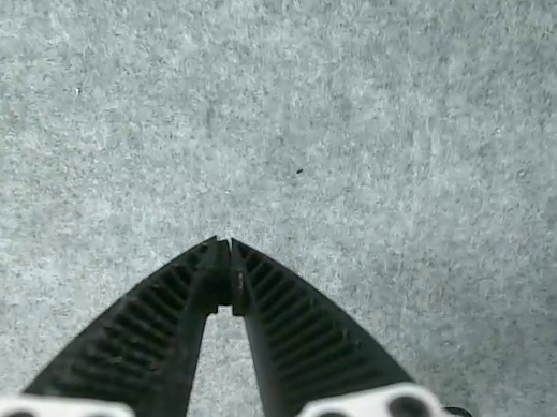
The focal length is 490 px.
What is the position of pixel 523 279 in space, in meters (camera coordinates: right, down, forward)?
(0.113, 0.033, 0.233)

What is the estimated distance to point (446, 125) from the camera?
8.26 inches

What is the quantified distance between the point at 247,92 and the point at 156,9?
0.166 feet

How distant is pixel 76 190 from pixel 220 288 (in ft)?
0.43

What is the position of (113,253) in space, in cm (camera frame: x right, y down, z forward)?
(-8.0, 2.2, 23.6)

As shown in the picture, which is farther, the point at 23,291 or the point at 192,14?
the point at 23,291

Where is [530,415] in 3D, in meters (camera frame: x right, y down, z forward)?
(0.129, 0.106, 0.259)

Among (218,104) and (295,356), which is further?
(218,104)

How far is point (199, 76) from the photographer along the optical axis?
20.6cm

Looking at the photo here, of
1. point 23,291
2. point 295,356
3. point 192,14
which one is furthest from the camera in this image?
point 23,291

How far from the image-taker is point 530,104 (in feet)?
0.67

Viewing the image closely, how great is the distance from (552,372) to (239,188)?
0.18m

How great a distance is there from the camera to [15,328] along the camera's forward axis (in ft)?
0.83

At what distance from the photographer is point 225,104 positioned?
8.25 inches

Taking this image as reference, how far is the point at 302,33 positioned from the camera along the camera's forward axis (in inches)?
7.82

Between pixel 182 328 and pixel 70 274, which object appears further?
pixel 70 274

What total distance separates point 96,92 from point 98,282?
0.09 meters

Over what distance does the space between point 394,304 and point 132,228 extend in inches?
5.16

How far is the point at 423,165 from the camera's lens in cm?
21.6

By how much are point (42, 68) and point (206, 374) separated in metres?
0.17

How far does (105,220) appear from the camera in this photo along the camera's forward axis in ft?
0.76

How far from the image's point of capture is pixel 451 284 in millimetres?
235

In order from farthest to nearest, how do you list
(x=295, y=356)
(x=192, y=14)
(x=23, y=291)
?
(x=23, y=291)
(x=192, y=14)
(x=295, y=356)
